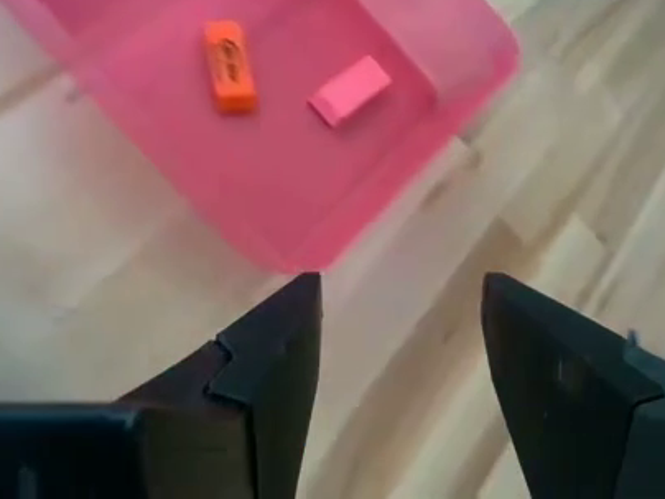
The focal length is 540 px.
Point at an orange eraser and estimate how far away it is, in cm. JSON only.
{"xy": [224, 66], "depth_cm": 29.0}
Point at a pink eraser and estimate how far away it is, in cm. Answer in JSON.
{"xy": [349, 91], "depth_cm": 31.7}
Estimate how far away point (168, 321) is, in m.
0.257
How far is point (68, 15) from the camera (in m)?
0.271
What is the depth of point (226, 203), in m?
0.281
